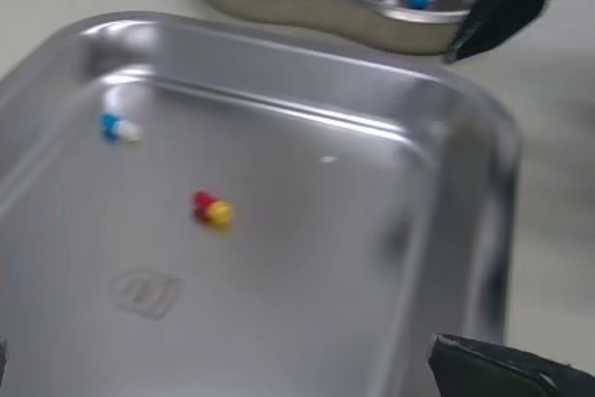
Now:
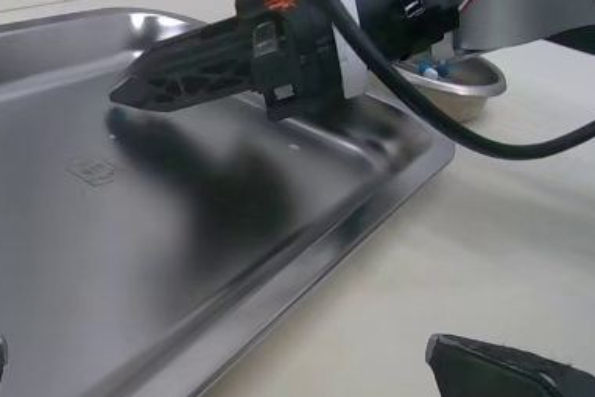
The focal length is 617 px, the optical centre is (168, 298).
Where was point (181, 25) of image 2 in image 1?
[147, 26]
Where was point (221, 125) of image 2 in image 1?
[242, 156]
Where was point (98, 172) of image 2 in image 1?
[151, 293]
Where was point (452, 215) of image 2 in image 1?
[528, 194]
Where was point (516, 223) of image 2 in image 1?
[593, 176]
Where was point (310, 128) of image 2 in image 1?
[334, 120]
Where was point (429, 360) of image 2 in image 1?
on the gripper
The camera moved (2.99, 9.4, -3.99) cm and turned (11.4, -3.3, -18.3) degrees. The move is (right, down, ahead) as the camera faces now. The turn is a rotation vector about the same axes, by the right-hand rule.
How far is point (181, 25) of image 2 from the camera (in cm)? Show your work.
Match in image 1: (147, 26)
Lens distortion: small
With the camera's turn undone = (147, 26) rotated by (-11.4, 3.3, 18.3) degrees = (245, 172)
Disparity in y = 172 - 25 = 147 px
Pixels from centre = 172 - 298 = -126 px
Depth = (focal length * move down - pixels from centre * move ahead) / disparity = (617 * 9.4 - (-126) * (-3.99)) / 147 = (5799.8 - 502.74) / 147 = 5297.06 / 147 = 36.0 cm
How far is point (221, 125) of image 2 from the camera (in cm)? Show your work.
Match in image 1: (242, 156)
Lens distortion: small
With the camera's turn undone = (242, 156) rotated by (-11.4, 3.3, 18.3) degrees = (297, 314)
Disparity in y = 314 - 125 = 189 px
Pixels from centre = 314 - 298 = 16 px
Depth = (focal length * move down - pixels from centre * move ahead) / disparity = (617 * 9.4 - 16 * (-3.99)) / 189 = (5799.8 - (-63.84)) / 189 = 5863.64 / 189 = 31.0 cm
